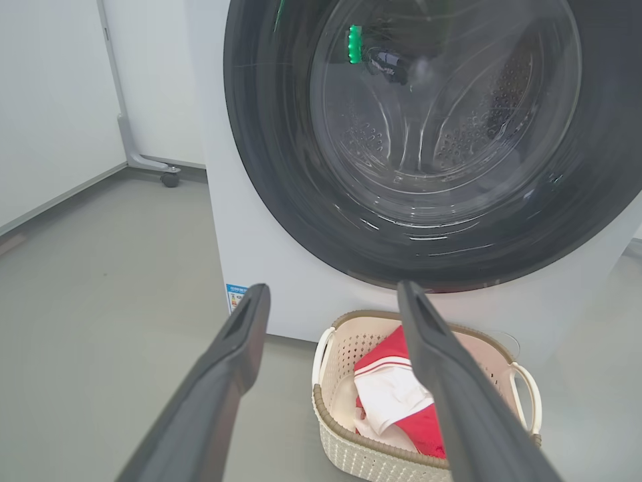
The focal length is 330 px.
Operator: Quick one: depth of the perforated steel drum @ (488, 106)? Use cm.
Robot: 38.2 centimeters
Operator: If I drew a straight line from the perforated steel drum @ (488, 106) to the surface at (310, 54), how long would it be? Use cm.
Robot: 21.5 centimeters
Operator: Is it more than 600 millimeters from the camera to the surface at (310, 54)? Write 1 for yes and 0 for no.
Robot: 0
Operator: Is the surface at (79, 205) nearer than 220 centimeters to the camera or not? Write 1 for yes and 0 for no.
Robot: 1
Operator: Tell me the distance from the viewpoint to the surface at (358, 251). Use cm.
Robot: 46.0 centimeters
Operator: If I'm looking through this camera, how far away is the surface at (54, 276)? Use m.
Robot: 0.686 meters
